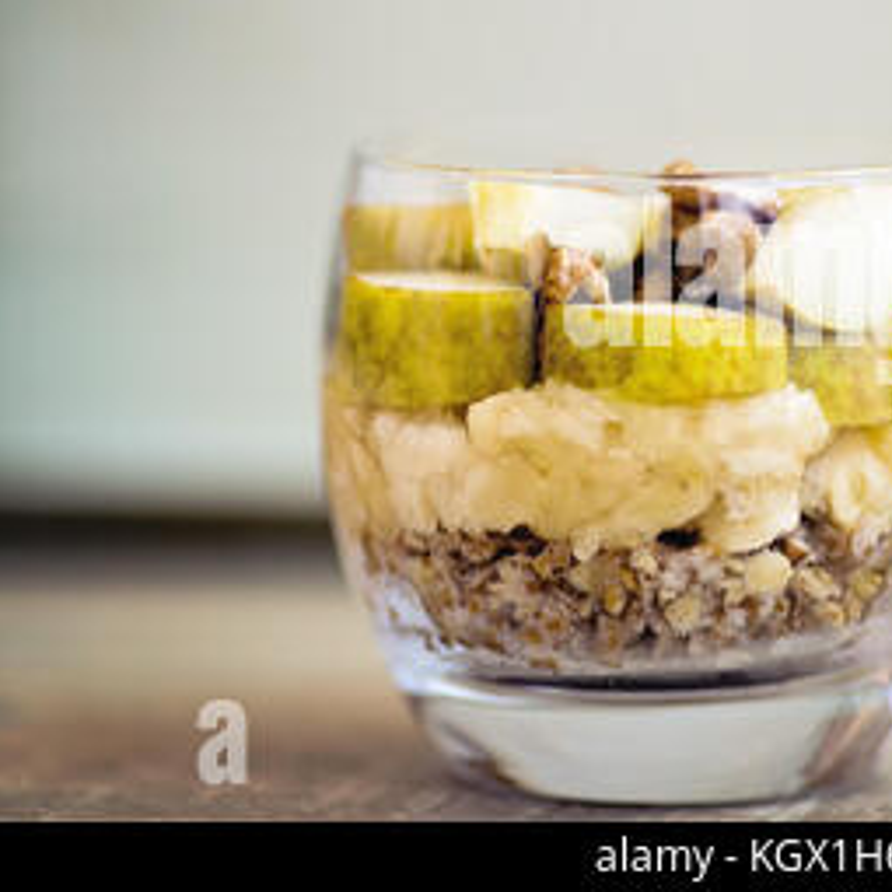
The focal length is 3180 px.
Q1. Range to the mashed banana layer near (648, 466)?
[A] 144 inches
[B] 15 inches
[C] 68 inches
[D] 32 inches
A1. [B]

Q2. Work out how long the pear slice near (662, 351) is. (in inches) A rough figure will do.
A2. 1 inch.

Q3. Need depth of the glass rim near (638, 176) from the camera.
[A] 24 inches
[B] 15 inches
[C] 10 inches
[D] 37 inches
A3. [B]

